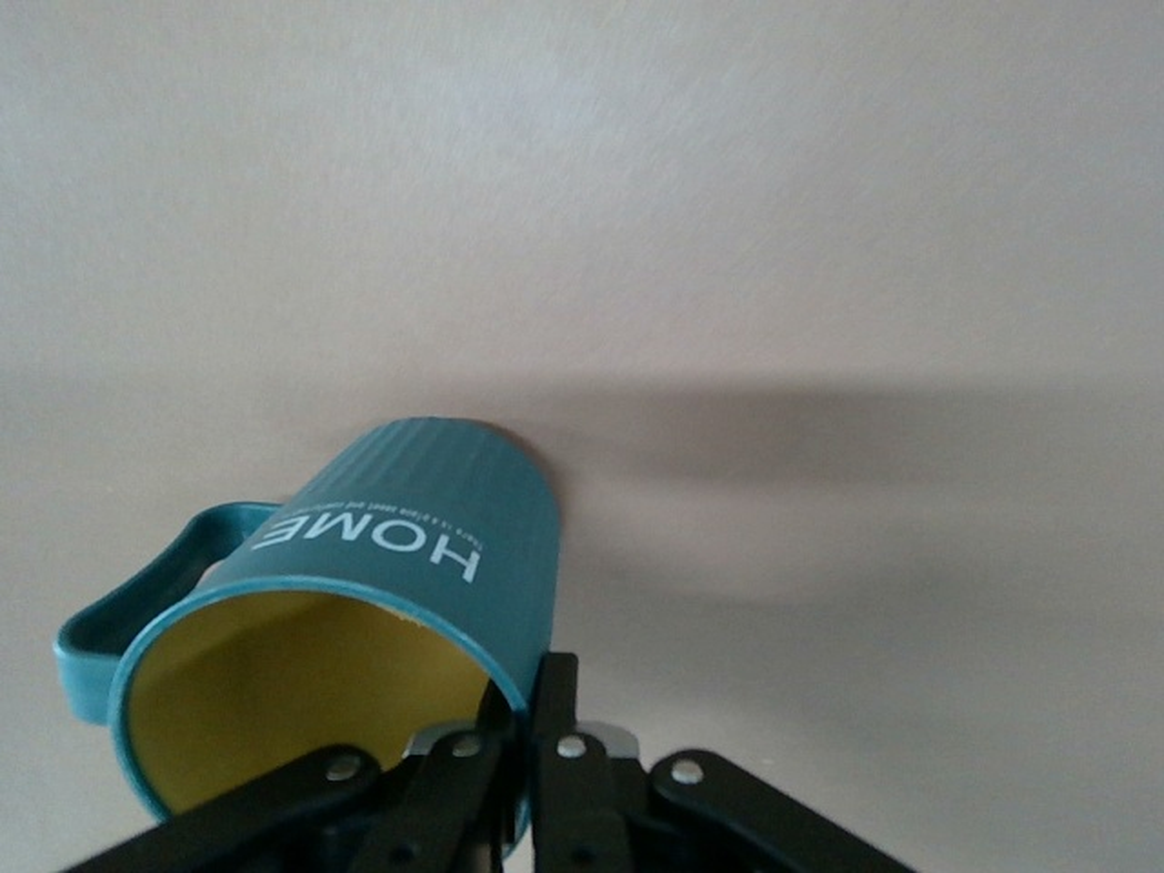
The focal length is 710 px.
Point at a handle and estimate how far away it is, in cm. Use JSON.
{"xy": [95, 637], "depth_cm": 16.9}
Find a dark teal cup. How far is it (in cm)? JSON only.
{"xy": [244, 619], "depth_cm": 17.2}
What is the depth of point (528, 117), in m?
0.192
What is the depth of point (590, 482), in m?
0.217
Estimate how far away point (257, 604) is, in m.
0.177
